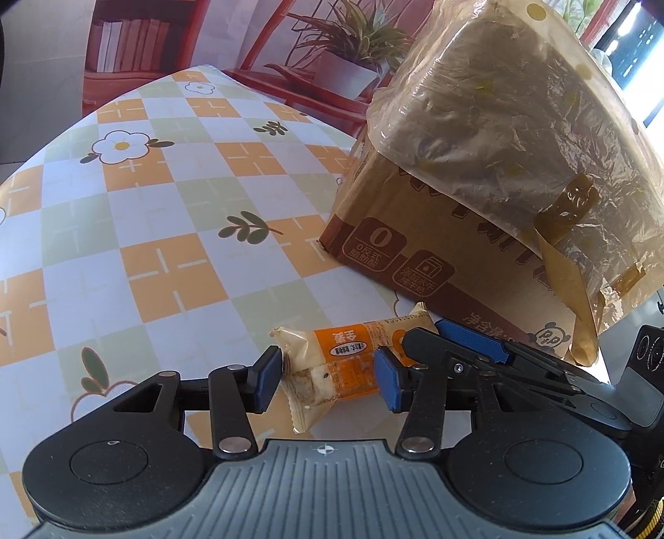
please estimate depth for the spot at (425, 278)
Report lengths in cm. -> roughly 22.9 centimeters
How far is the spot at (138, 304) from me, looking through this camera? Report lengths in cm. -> roughly 15.2 centimeters
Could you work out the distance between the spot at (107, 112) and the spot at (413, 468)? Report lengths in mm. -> roughly 366 millimeters
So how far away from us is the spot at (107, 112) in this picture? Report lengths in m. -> roughly 0.226 meters
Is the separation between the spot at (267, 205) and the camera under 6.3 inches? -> no
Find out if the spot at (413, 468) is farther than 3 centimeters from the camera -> yes
